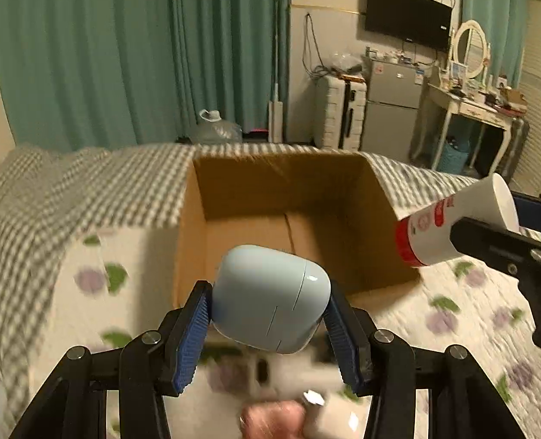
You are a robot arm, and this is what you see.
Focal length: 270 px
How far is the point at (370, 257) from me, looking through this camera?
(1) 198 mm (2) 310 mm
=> (2)
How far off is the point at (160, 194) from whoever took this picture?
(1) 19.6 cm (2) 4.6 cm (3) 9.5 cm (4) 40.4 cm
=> (4)
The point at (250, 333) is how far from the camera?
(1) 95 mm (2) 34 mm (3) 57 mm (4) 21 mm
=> (1)
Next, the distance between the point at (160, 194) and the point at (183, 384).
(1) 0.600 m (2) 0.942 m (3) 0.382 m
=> (3)
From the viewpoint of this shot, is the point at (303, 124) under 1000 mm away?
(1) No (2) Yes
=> (1)
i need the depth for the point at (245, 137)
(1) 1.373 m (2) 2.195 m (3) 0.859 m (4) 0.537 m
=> (2)
